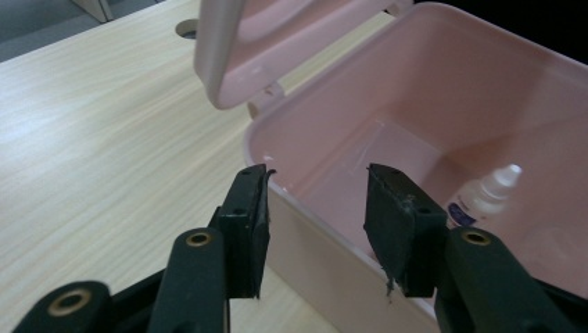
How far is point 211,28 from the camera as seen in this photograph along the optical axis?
0.127 metres

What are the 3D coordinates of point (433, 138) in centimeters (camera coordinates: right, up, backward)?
(14.1, 2.8, -29.9)

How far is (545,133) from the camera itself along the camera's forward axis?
22.8 centimetres

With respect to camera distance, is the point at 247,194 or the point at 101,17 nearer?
the point at 247,194

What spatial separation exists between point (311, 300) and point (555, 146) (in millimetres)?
218

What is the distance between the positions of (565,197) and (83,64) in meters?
0.486

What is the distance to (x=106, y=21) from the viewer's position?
1.461 m

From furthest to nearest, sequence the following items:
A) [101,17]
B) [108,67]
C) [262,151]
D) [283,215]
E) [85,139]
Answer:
[101,17], [108,67], [85,139], [262,151], [283,215]

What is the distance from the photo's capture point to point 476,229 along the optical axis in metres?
0.070

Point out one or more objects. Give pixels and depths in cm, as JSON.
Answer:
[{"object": "small white dropper bottle", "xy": [486, 193], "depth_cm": 22.1}]

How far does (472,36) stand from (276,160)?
0.592 feet

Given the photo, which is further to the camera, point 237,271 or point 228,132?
point 228,132

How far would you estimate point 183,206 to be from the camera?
9.93 inches

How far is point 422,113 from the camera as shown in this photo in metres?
0.293

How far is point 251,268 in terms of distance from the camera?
73 mm

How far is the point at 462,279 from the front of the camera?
0.061m

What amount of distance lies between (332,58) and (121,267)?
1.108 feet

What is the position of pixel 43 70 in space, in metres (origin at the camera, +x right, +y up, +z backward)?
(-0.275, 0.106, -0.329)
